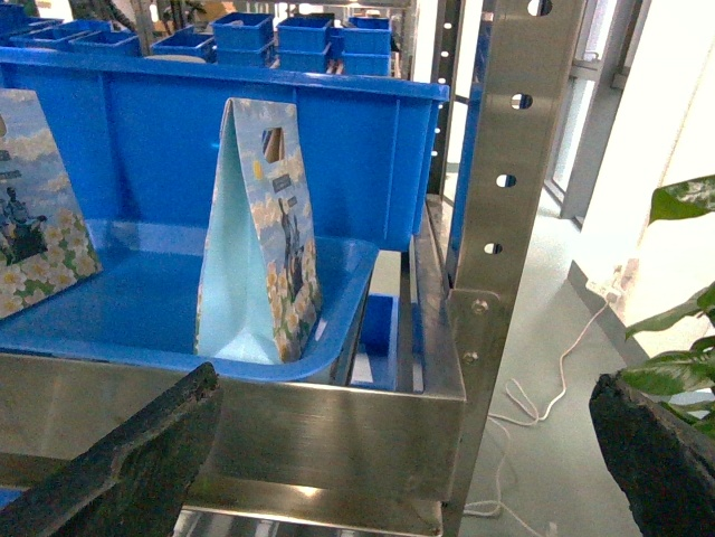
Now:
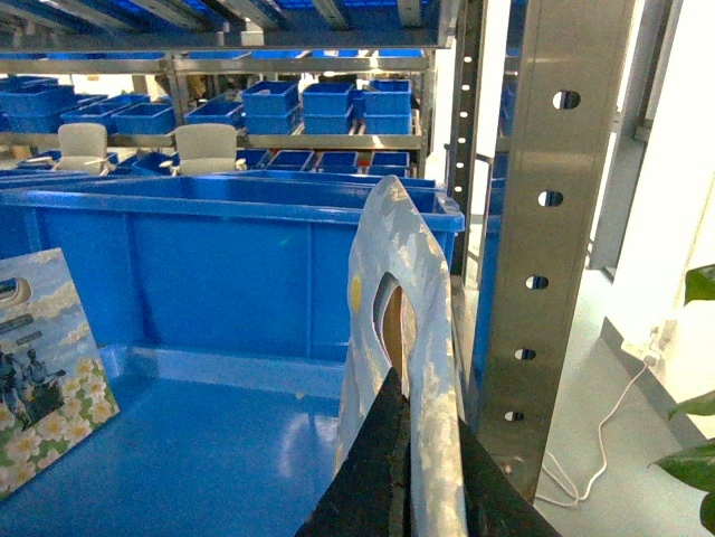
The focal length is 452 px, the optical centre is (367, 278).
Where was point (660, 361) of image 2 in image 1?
[621, 298]
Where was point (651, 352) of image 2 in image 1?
[613, 290]
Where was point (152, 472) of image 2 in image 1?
[139, 312]
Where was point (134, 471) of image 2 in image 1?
[122, 311]
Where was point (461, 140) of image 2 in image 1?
[443, 53]
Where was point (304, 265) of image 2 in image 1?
hidden
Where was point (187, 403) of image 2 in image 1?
[170, 269]
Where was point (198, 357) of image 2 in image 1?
[179, 230]
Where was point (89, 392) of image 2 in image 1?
[72, 244]
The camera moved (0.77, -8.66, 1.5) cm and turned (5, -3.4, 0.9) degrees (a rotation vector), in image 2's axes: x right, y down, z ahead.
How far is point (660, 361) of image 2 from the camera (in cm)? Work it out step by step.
In image 1: (621, 298)
Lens distortion: small
Corrected for the turn = (621, 298) rotated by (-5, 3.4, -0.9) degrees = (660, 335)
Parallax in y = 335 - 361 = -26 px
Pixels from centre = 335 - 278 = 57 px
Depth = (focal length * move down - pixels from centre * move ahead) / parallax = (452 * (-8.66) - 57 * 1.5) / (-26) = (-3914.32 - 85.5) / (-26) = -3999.82 / (-26) = 153.8 cm
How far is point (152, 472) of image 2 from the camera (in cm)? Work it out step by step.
In image 1: (139, 312)
Lens distortion: small
Corrected for the turn = (139, 312) rotated by (-5, 3.4, -0.9) degrees = (170, 354)
Parallax in y = 354 - 472 = -118 px
Pixels from centre = 354 - 278 = 76 px
Depth = (focal length * move down - pixels from centre * move ahead) / parallax = (452 * (-8.66) - 76 * 1.5) / (-118) = (-3914.32 - 114) / (-118) = -4028.32 / (-118) = 34.1 cm
